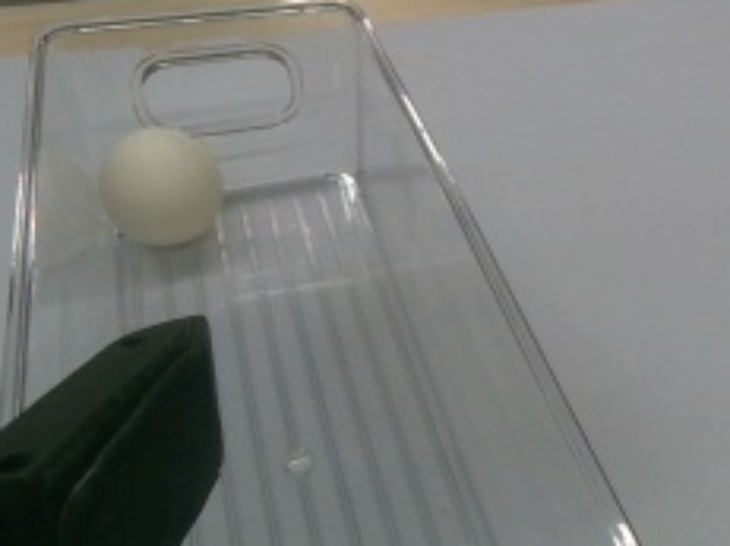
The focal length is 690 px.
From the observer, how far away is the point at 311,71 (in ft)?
0.83

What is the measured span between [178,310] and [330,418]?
67 millimetres

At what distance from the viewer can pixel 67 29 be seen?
8.55 inches

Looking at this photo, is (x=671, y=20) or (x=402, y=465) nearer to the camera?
(x=402, y=465)

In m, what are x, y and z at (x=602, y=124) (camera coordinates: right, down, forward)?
(0.109, -0.068, 0.307)

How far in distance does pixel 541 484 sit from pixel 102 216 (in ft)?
0.60

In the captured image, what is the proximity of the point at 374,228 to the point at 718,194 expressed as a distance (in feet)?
0.48

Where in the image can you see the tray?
[412,99]

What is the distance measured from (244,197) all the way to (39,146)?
0.313 feet

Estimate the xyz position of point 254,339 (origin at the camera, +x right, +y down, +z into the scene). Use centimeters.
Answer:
(-3.5, 2.2, 22.8)

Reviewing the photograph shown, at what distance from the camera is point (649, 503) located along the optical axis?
186 mm

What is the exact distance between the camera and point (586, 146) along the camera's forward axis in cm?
29.7

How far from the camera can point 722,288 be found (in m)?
0.24

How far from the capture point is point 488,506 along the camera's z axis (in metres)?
0.19

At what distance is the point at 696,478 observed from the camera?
19.0cm

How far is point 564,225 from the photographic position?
10.37 inches

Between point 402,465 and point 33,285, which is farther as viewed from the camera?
point 402,465

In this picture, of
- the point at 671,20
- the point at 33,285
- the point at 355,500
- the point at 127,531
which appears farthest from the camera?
the point at 671,20
